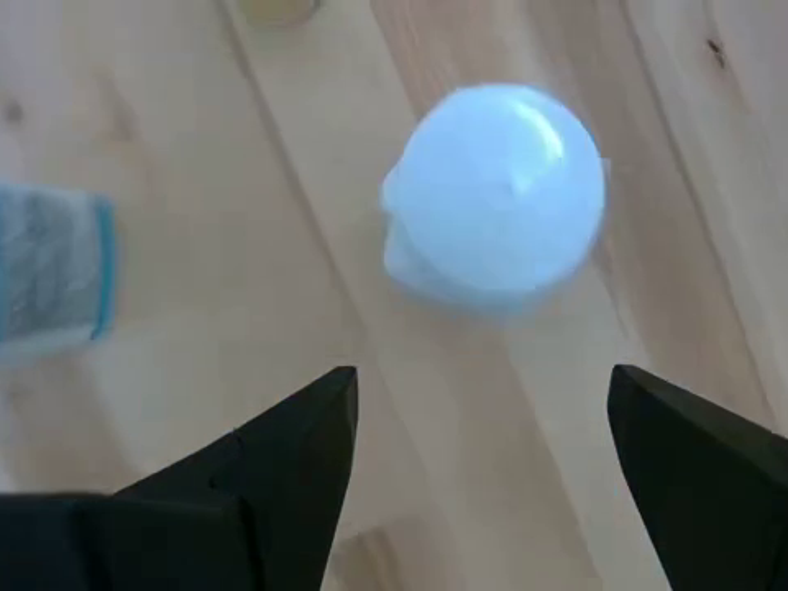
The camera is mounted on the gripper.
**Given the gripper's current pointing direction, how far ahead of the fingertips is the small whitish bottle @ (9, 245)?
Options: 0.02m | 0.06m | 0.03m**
0.03m

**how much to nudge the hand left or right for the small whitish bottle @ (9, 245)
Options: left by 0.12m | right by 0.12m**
left by 0.12m

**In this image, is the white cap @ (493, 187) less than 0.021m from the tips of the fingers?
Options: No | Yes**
No

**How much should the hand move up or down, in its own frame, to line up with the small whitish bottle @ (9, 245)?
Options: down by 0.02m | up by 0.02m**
up by 0.02m

